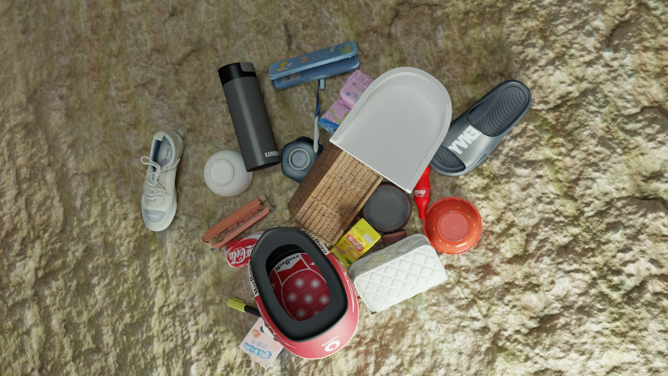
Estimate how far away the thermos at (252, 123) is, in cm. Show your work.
Edges: (234, 62), (265, 168)
Actual size parallel to the image plane ≈ 25.2 cm
Apparent size = sqrt((265 - 234)^2 + (168 - 62)^2) = 110 px
Focal length ≈ 480 px
Depth = focal length * actual size / apparent size = 480 * 25.2 / 110 = 110.0 cm
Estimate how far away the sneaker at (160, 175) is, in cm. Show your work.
Edges: (165, 131), (153, 231)
Actual size parallel to the image plane ≈ 23.5 cm
Apparent size = sqrt((165 - 153)^2 + (231 - 131)^2) = 101 px
Depth = focal length * actual size / apparent size = 480 * 23.5 / 101 = 111.7 cm
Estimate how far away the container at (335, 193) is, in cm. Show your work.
Edges: (356, 159), (308, 231)
Actual size parallel to the image plane ≈ 18.8 cm
Apparent size = sqrt((356 - 308)^2 + (231 - 159)^2) = 87 px
Depth = focal length * actual size / apparent size = 480 * 18.8 / 87 = 103.7 cm
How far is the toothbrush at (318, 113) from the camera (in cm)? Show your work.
Edges: (321, 78), (314, 152)
Actual size parallel to the image plane ≈ 16.8 cm
Apparent size = sqrt((321 - 314)^2 + (152 - 78)^2) = 74 px
Depth = focal length * actual size / apparent size = 480 * 16.8 / 74 = 109.0 cm
